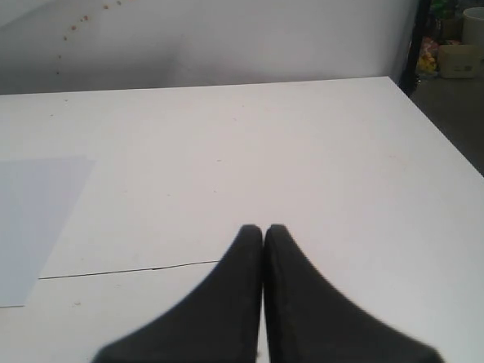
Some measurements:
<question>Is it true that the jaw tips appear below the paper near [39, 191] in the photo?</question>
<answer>Yes.</answer>
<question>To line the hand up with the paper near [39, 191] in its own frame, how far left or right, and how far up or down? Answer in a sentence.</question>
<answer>It's 23.6 cm to the left and 11.0 cm down.</answer>
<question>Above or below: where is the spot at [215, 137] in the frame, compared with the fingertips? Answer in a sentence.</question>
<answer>The spot at [215, 137] appears above the fingertips in the frame.</answer>
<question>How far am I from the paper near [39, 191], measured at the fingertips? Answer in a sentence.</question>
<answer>Distance is 40.1 cm.</answer>
